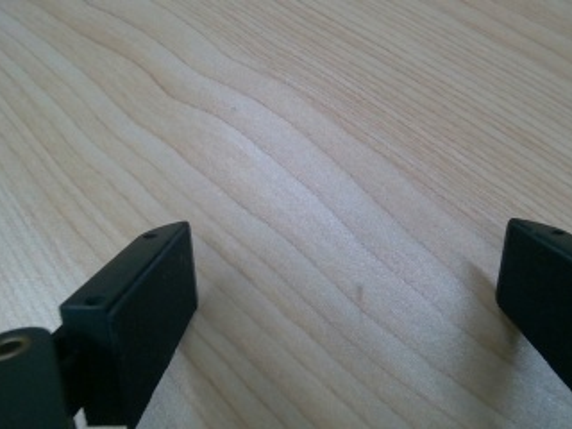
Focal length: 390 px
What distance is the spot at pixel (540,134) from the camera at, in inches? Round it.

roughly 5 inches

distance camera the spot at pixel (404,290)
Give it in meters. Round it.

roughly 0.10 meters

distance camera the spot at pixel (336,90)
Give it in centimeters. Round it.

roughly 14 centimeters

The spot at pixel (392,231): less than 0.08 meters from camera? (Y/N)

N

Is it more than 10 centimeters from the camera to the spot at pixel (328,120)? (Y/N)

Y

